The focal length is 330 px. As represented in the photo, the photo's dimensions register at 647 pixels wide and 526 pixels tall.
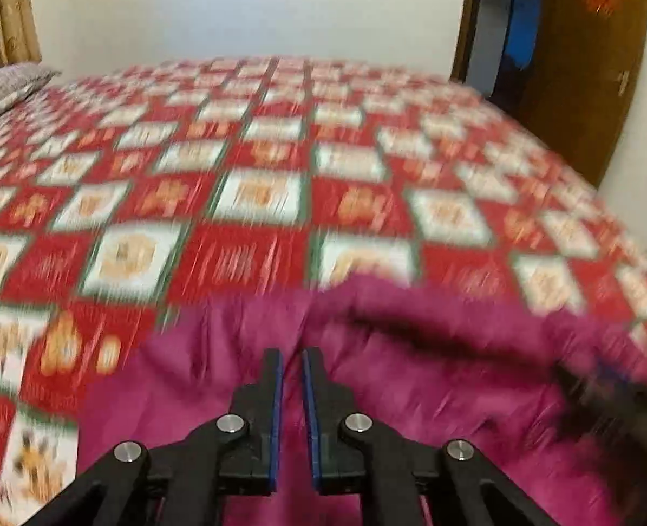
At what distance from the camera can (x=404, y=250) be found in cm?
28.3

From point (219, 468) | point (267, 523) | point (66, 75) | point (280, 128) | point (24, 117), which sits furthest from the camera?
point (66, 75)

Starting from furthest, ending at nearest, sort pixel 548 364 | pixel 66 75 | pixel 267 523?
pixel 66 75 → pixel 548 364 → pixel 267 523

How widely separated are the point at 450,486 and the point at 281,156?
0.374 meters

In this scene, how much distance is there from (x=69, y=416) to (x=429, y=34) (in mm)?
2286

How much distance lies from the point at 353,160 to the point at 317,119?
14.3 centimetres

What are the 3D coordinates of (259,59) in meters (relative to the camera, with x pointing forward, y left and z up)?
(0.871, 0.180, 0.623)

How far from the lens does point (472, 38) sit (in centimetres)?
287.1

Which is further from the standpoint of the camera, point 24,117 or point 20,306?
point 24,117

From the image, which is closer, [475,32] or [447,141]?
[447,141]

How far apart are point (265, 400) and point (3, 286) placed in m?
0.299

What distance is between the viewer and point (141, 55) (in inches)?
58.04

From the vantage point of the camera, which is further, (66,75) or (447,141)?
(66,75)

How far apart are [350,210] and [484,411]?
213 mm

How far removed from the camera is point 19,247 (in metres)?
0.238

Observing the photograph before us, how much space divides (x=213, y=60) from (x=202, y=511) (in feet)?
3.605

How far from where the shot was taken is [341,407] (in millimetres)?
87

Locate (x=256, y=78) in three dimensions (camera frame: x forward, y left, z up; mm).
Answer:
(675, 143, 426)

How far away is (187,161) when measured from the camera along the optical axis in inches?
14.23

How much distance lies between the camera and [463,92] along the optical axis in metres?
0.797

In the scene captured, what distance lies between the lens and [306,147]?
0.406m

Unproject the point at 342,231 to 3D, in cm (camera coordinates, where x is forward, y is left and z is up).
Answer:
(29.1, -1.7, 2.8)

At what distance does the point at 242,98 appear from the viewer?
546 mm
